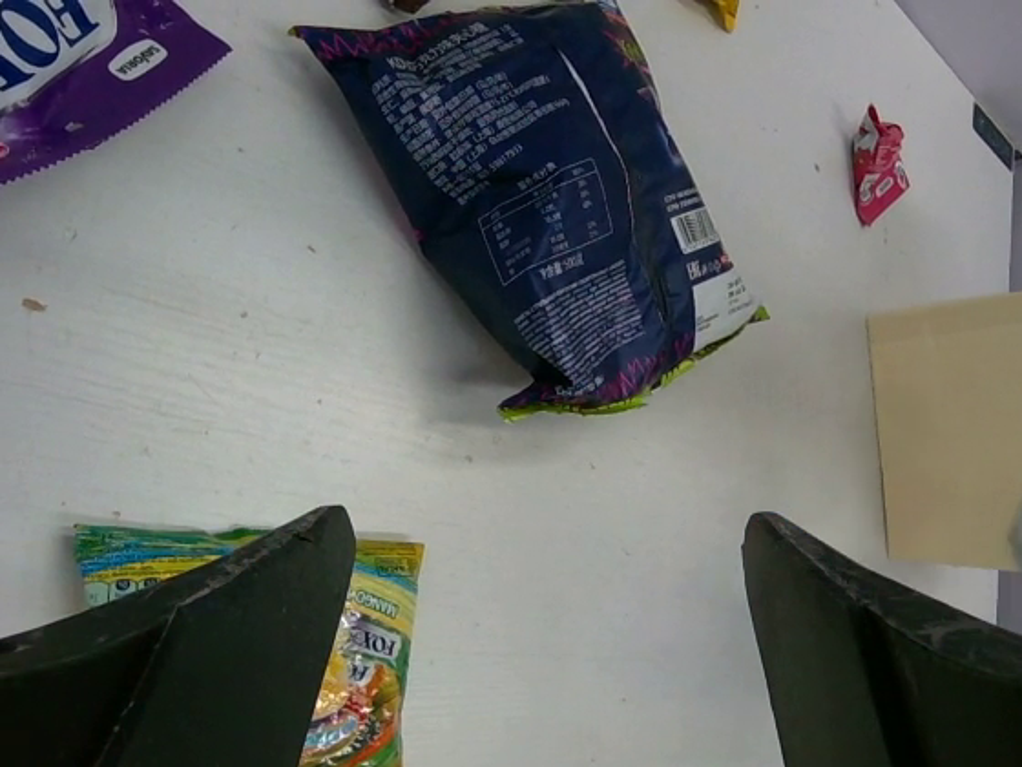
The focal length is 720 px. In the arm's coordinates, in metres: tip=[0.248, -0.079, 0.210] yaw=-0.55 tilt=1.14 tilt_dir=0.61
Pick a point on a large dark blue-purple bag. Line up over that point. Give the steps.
Large dark blue-purple bag: pixel (513, 123)
Going straight down, the gripper lands at: (254, 521)
Error right in the image ≈ 0.076 m
Error up in the image ≈ 0.169 m
Image right, in the arm's axes = (cos(yaw), sin(yaw)) = (cos(-0.55), sin(-0.55)) = (0.853, -0.523)
Image up, in the arm's axes = (-sin(yaw), cos(yaw)) = (0.523, 0.853)
Move = error right * image right + error up * image up = 0.076 * (0.853, -0.523) + 0.169 * (0.523, 0.853) = (0.153, 0.104) m
New position = tip + move = (0.248, -0.079) + (0.153, 0.104) = (0.401, 0.025) m
Distance to move = sqrt(0.153^2 + 0.104^2) = 0.185 m
Lined up before moving (within 0.02 m)? 0.185 >= 0.02, so no
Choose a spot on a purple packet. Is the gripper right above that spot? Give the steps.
Purple packet: pixel (86, 64)
Going straight down, the gripper lands at: (254, 521)
Error right in the image ≈ -0.071 m
Error up in the image ≈ 0.162 m
Image right, in the arm's axes = (cos(yaw), sin(yaw)) = (cos(-0.55), sin(-0.55)) = (0.853, -0.523)
Image up, in the arm's axes = (-sin(yaw), cos(yaw)) = (0.523, 0.853)
Move = error right * image right + error up * image up = -0.071 * (0.853, -0.523) + 0.162 * (0.523, 0.853) = (0.024, 0.175) m
New position = tip + move = (0.248, -0.079) + (0.024, 0.175) = (0.272, 0.096) m
Distance to move = sqrt(0.024^2 + 0.175^2) = 0.177 m
Lined up (within 0.02 m)? 0.177 >= 0.02, so no
